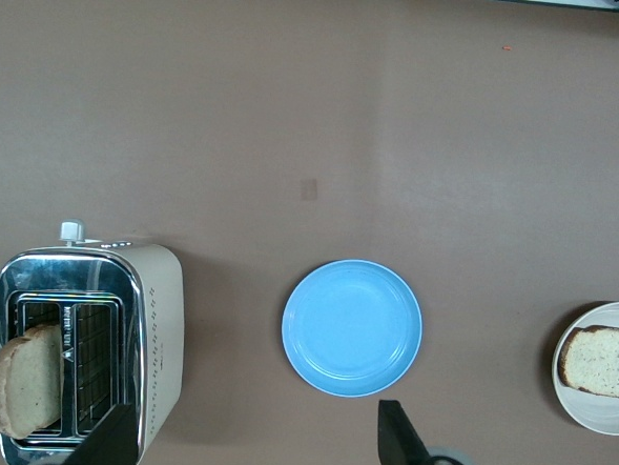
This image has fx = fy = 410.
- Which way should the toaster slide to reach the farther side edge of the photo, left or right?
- Right.
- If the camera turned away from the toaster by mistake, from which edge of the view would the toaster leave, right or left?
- Left.
